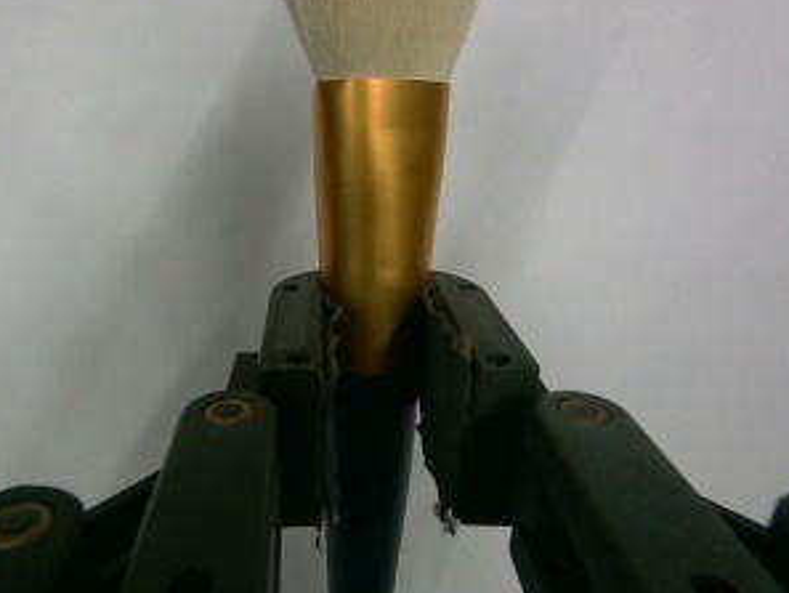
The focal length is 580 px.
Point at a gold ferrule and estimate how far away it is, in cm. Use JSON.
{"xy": [378, 115], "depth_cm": 7.5}
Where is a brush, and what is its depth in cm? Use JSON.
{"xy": [383, 30], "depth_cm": 7.2}
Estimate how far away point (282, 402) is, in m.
0.073
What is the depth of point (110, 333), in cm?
15.5
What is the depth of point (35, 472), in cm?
15.4
